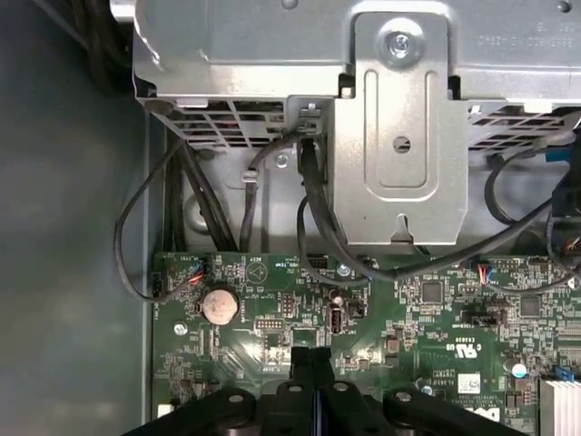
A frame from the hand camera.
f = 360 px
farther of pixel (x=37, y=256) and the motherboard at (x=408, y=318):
The motherboard at (x=408, y=318)
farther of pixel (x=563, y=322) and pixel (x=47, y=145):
Pixel (x=563, y=322)
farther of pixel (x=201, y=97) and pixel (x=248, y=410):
Pixel (x=201, y=97)
